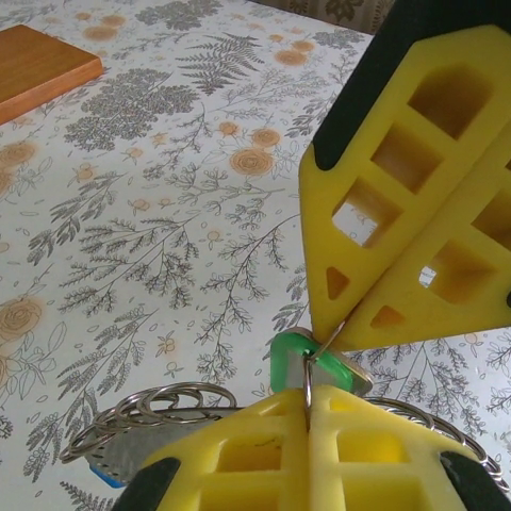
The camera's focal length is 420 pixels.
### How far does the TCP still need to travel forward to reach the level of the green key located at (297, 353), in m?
The green key located at (297, 353) is 0.005 metres ahead.

